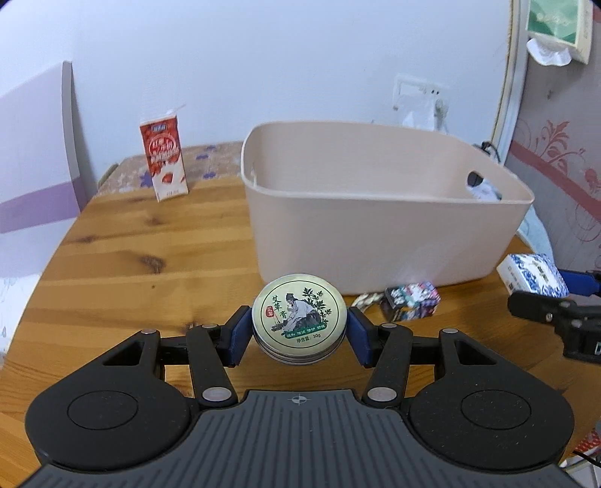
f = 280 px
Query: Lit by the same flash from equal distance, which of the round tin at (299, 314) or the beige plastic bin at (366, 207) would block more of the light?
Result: the beige plastic bin
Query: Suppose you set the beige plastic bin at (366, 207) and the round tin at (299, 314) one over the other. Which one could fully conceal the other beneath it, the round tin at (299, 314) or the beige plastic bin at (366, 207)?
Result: the beige plastic bin
